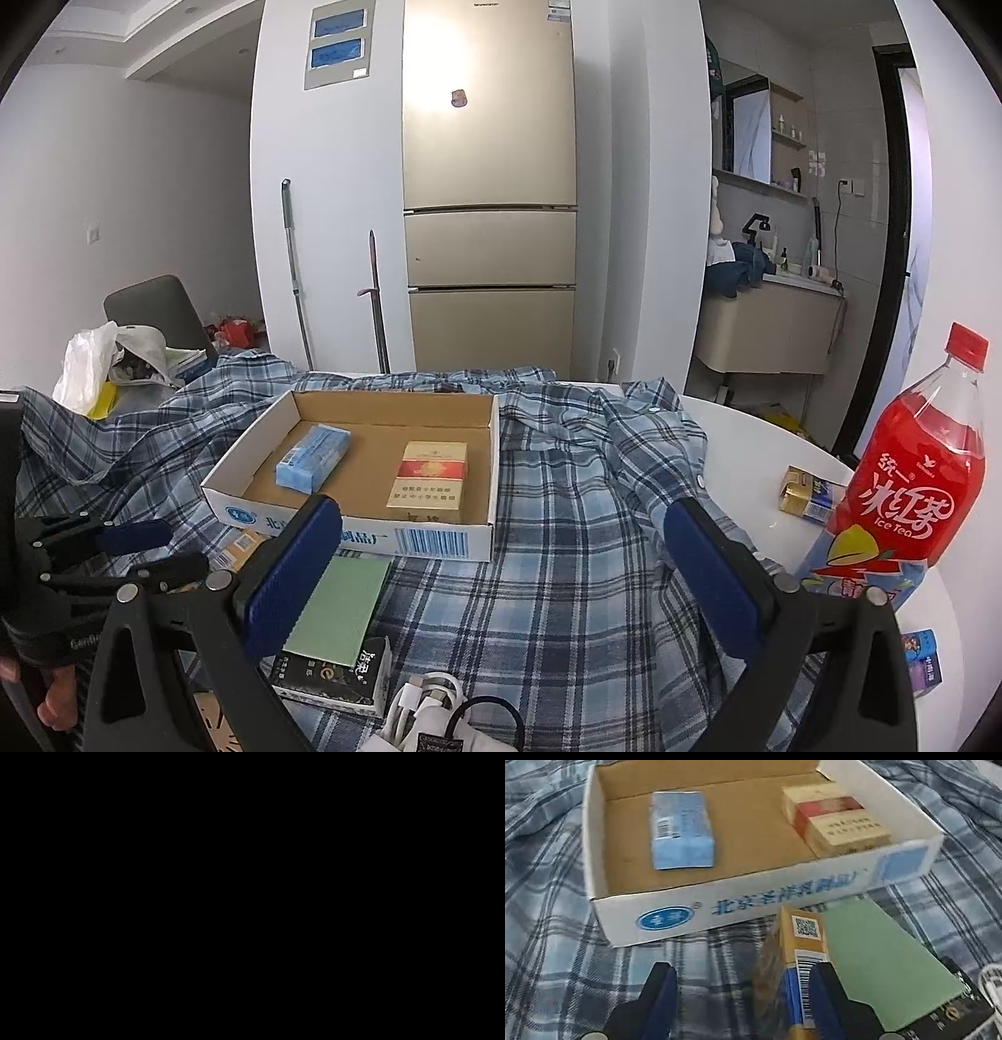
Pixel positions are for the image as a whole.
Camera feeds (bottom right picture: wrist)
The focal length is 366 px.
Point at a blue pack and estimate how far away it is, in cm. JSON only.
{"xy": [681, 830], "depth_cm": 24.7}
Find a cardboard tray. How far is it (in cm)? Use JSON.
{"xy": [762, 905], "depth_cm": 21.3}
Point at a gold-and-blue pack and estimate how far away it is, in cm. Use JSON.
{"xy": [797, 1012], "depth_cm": 11.5}
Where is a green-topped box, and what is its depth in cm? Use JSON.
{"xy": [886, 970], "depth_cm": 17.6}
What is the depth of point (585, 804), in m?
0.24
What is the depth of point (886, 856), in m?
0.23
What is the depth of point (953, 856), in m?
0.28
